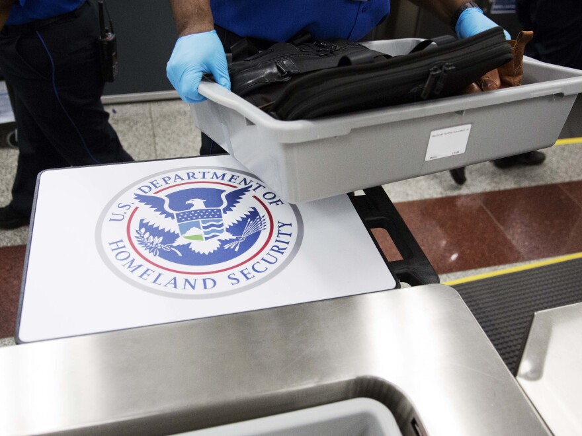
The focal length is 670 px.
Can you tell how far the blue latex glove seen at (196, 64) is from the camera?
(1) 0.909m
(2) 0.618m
1
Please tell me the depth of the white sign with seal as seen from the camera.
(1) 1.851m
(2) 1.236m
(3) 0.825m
3
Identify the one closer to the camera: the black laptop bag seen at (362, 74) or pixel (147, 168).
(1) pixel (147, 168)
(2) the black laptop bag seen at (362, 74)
2
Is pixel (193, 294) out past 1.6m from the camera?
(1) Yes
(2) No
2
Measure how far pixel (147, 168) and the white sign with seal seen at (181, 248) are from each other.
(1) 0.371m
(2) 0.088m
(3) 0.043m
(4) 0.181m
4
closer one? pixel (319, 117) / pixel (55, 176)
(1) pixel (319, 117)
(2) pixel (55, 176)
1
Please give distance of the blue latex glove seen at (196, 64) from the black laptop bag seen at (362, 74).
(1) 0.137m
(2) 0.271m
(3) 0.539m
2
